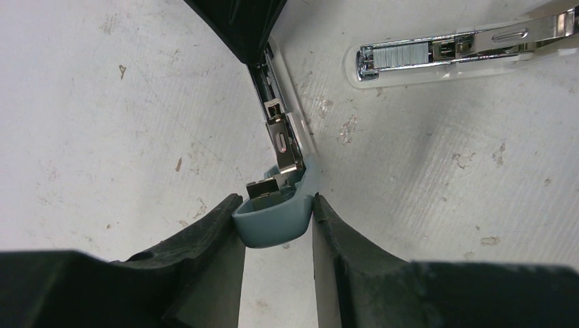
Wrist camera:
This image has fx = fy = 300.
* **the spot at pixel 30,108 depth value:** 0.27 m
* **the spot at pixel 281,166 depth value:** 0.18 m
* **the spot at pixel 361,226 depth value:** 0.22 m
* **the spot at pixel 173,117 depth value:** 0.24 m
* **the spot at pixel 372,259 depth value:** 0.07 m
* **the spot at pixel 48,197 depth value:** 0.28 m
